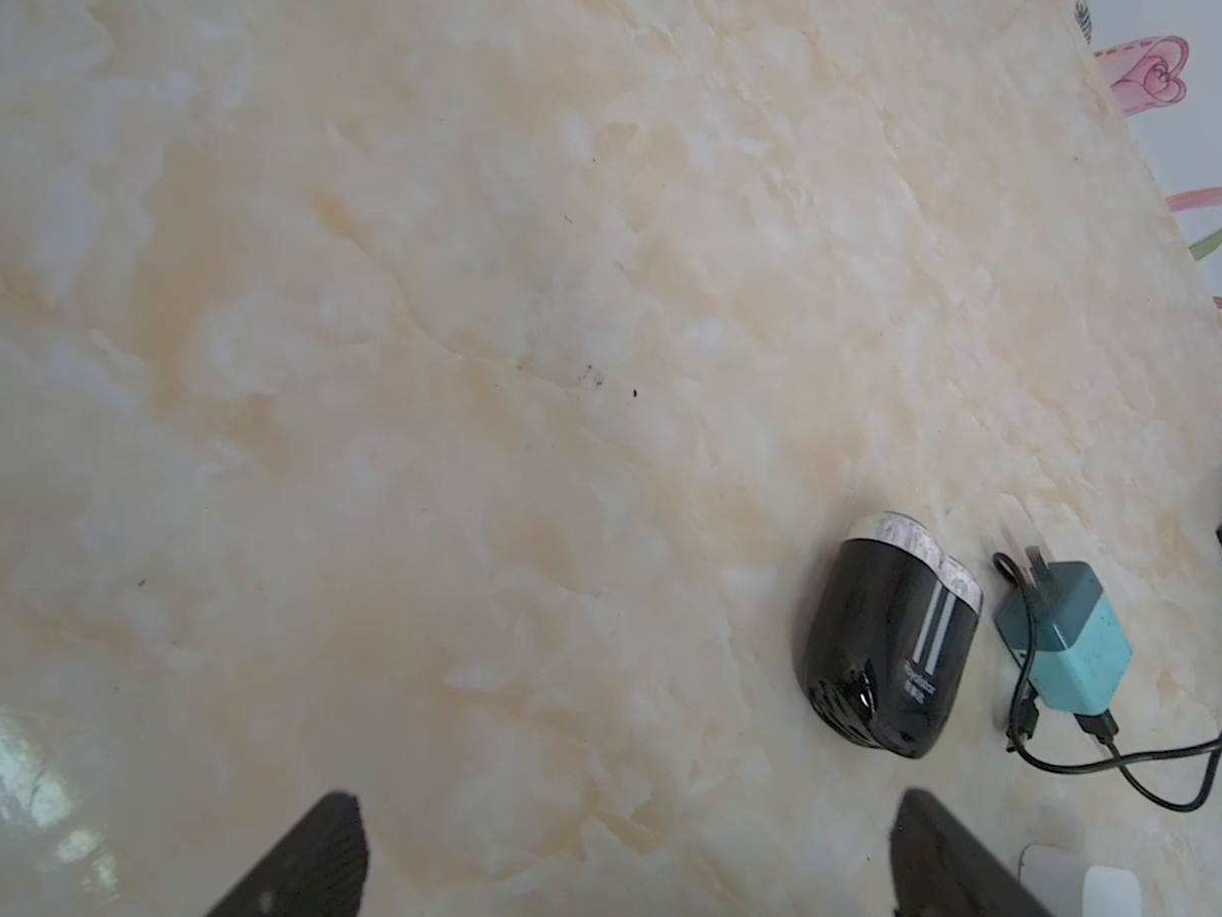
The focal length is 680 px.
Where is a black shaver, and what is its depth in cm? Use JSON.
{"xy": [898, 612], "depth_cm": 22.0}
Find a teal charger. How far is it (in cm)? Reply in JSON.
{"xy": [1079, 633], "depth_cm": 27.0}
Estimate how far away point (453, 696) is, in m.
0.178
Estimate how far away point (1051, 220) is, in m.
0.377
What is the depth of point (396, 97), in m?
0.201
